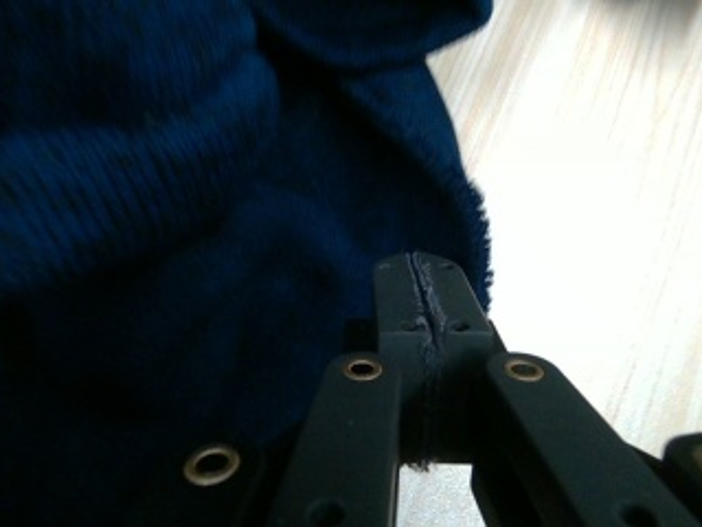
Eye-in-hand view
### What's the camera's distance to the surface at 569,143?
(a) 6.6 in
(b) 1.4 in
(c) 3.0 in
a

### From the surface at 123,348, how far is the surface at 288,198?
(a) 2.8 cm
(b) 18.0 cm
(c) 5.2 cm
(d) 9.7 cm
c

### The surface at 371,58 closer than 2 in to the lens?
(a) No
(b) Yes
a

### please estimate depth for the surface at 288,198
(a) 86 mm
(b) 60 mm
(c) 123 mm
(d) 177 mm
c

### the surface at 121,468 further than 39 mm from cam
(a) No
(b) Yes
b

